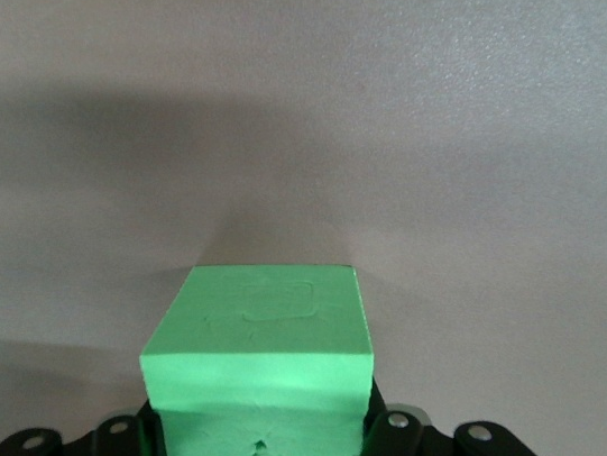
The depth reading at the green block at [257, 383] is 11.3cm.
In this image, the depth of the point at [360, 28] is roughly 14.2cm.
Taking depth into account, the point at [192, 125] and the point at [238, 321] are 7.2cm apart.
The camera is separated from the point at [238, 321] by 12.6cm.
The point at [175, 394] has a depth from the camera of 11.4cm.
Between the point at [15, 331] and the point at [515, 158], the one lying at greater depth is the point at [15, 331].
